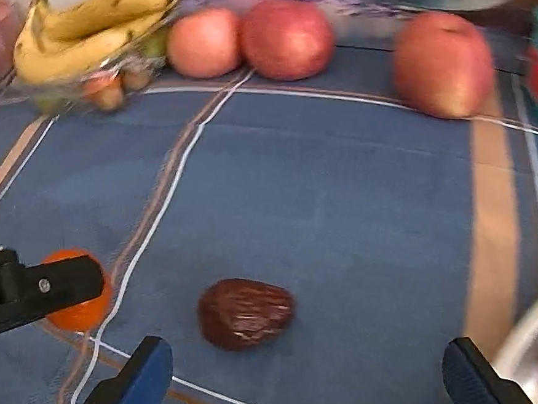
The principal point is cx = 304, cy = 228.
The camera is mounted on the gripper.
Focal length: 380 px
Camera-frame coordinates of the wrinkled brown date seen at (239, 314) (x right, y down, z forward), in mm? (-29, 34, 164)
